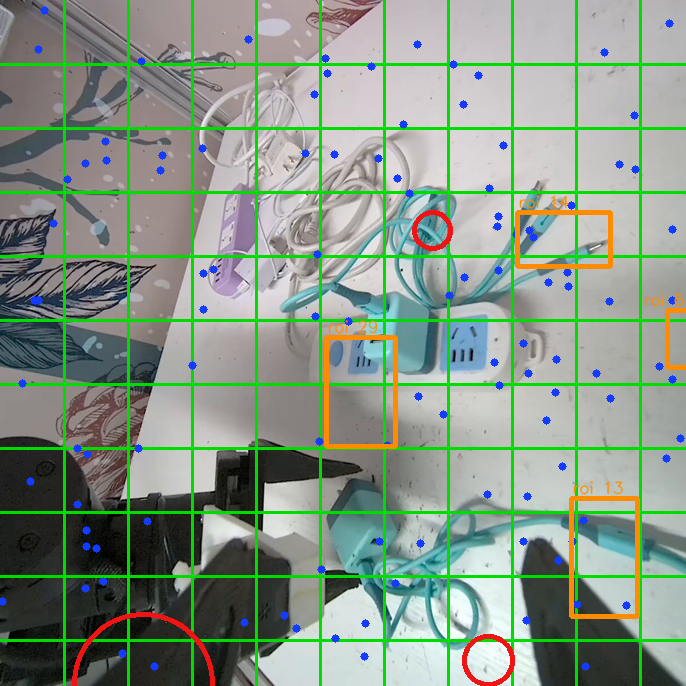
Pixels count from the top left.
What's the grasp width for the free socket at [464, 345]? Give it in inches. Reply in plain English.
The breadth of the free socket at [464, 345] is about 1.2 in.
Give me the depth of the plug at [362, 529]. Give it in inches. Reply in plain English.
The plug at [362, 529] has a depth from the camera of 10.3 in.
